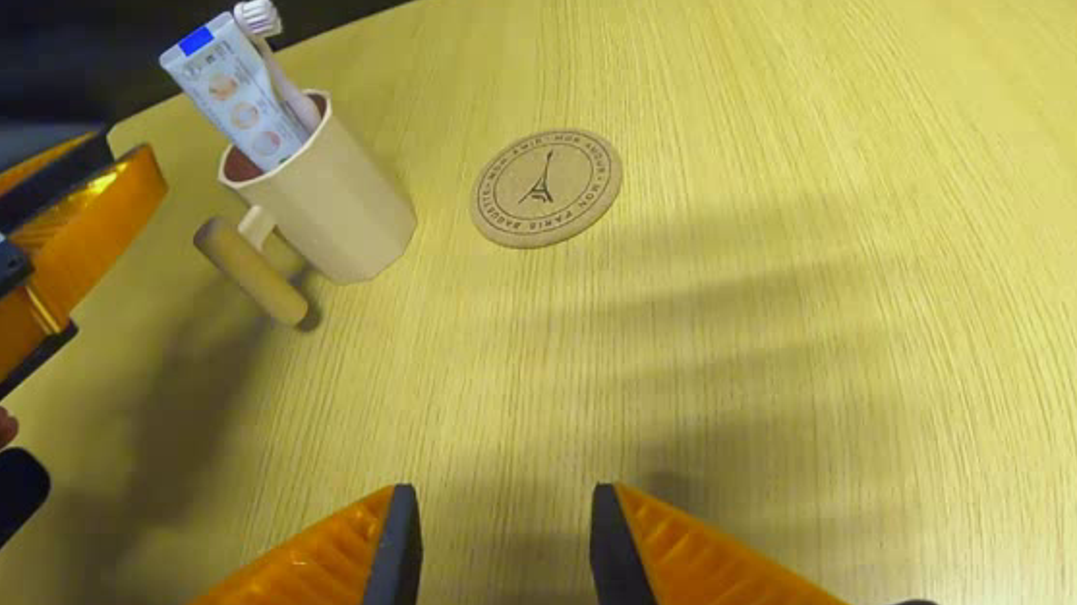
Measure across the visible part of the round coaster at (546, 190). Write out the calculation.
Real span ~ 9.4 cm
Edge pixels: (476, 223), (615, 154)
Span in the image = sqrt((615 - 476)**2 + (223 - 154)**2) = 155 px
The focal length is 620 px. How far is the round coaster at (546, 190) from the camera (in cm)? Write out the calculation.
Distance = focal length * real span / span in the image = 620 * 9.4 / 155 = 37.6 cm
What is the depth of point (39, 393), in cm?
47.0
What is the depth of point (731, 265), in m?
0.278
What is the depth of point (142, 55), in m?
0.631
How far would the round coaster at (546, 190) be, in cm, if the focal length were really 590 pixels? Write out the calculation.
Distance = focal length * real span / span in the image = 590 * 9.4 / 155 = 35.8 cm
